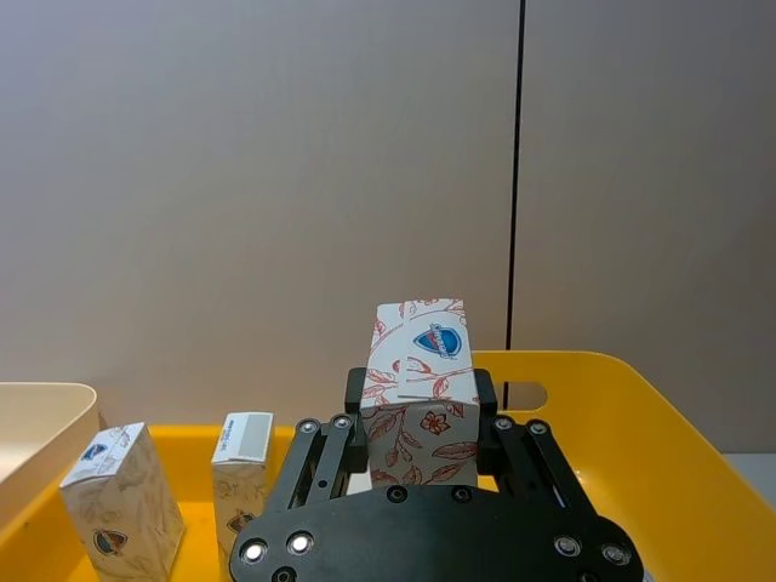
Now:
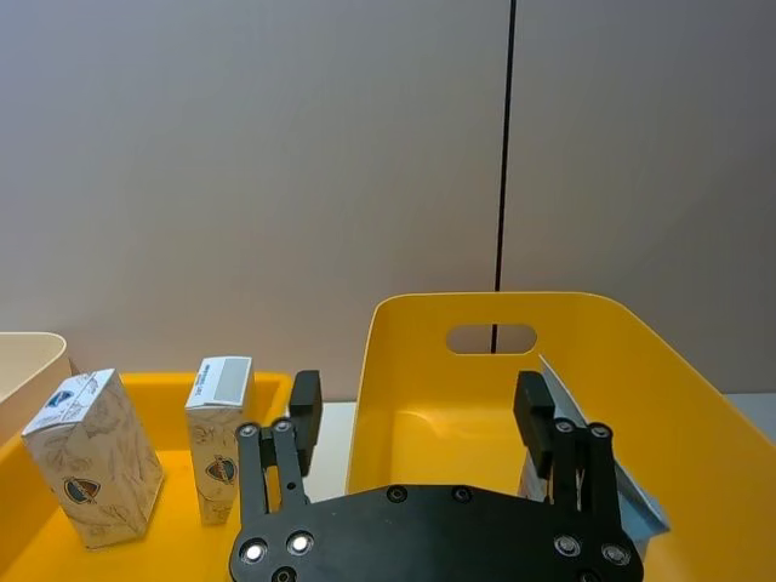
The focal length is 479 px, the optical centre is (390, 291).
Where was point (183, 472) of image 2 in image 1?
[203, 524]
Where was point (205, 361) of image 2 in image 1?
[229, 417]
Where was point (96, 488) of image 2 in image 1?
[123, 539]
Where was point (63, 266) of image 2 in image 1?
[99, 321]
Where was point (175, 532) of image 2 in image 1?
out of view
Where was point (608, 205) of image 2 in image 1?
[612, 269]
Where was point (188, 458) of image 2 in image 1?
[210, 512]
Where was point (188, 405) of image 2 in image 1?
[214, 460]
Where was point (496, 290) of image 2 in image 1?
[507, 348]
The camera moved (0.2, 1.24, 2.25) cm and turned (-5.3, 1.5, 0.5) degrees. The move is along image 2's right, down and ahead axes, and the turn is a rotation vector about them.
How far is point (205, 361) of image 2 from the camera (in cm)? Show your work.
Same point in image 1: (229, 417)
Lens distortion: small
Corrected for the turn = (229, 417) rotated by (5.3, -1.5, -0.5) degrees = (219, 373)
Parallax in x = 219 − 205 = 14 px
Pixels from centre = 219 − 390 = -171 px
Depth = (focal length × move right − pixels from centre × move ahead) ÷ parallax = (479 × 0.2 − (-171) × 2.25) ÷ 14 = (95.8 − (-384.75)) ÷ 14 = 480.55 ÷ 14 = 34.3 cm
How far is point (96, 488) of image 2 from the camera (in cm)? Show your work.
Same point in image 1: (123, 539)
Lens distortion: small
Corrected for the turn = (123, 539) rotated by (5.3, -1.5, -0.5) degrees = (120, 491)
Parallax in x = 120 − 96 = 24 px
Pixels from centre = 120 − 390 = -270 px
Depth = (focal length × move right − pixels from centre × move ahead) ÷ parallax = (479 × 0.2 − (-270) × 2.25) ÷ 24 = (95.8 − (-607.5)) ÷ 24 = 703.3 ÷ 24 = 29.3 cm
